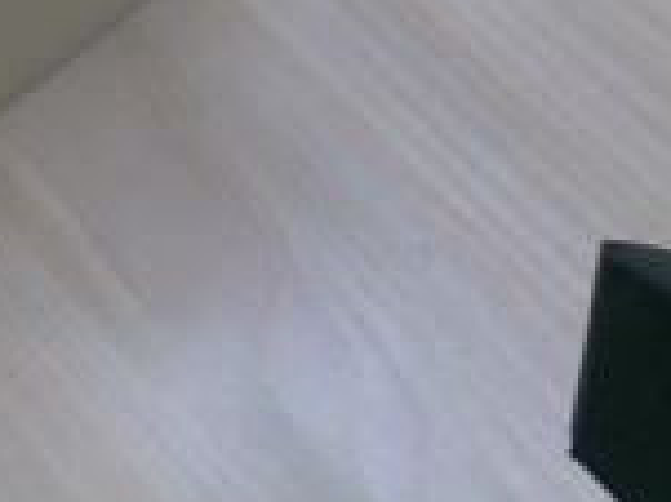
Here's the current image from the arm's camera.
Which has the larger depth value, the spot at pixel [317, 415] or the spot at pixel [228, 55]? Tell me briefly. Answer: The spot at pixel [228, 55], by depth.
What distance separates the spot at pixel [557, 144] from the camera, in millimeters? Tell me briefly. Answer: 208 mm.
How far is it from the spot at pixel [175, 308] over to the spot at pixel [344, 175], in millimeters? Tell me briefly. Answer: ~45 mm
Tell me the distance between the camera and the spot at pixel [184, 117]. Answer in millimeters. Tell me briefly. Answer: About 205 mm.
What is the depth value of the spot at pixel [344, 175], in millimeters? Tell me briefly. Answer: Around 202 mm.
what is distance of the spot at pixel [402, 370] to the camera
Answer in millimeters. Tell me briefly. Answer: Somewhere near 185 mm.
Camera-to-spot at pixel [175, 308] range, in millimeters? Answer in a sentence. Answer: I'd say 186 mm.
